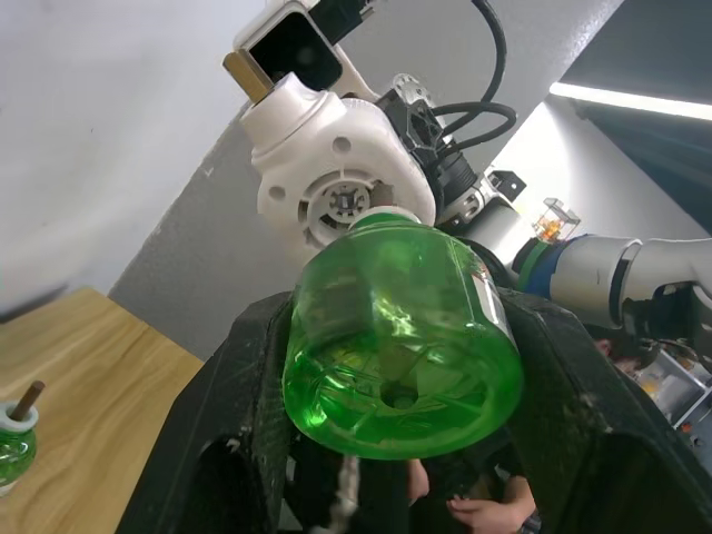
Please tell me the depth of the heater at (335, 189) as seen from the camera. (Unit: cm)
15.1
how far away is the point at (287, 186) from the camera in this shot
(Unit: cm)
15.0
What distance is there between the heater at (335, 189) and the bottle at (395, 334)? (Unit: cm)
9.1
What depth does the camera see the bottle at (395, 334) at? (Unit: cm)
6.9
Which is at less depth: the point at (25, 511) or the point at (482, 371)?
point at (482, 371)
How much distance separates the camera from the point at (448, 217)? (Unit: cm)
31.2
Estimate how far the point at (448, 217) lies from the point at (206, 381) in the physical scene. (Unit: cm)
26.6
